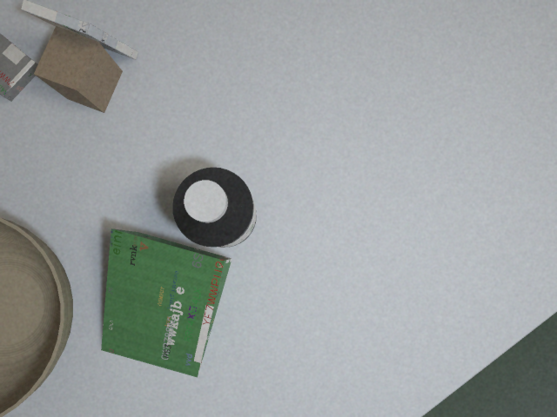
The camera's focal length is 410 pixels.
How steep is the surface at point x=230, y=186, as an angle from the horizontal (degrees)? About 54 degrees.
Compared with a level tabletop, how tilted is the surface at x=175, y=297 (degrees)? About 31 degrees.
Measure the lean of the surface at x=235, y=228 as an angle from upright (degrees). About 36 degrees.
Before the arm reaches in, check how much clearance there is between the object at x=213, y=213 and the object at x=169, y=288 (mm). About 8 mm.
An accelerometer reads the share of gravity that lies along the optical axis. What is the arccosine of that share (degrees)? About 6 degrees.
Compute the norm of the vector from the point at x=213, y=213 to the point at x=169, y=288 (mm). About 118 mm.
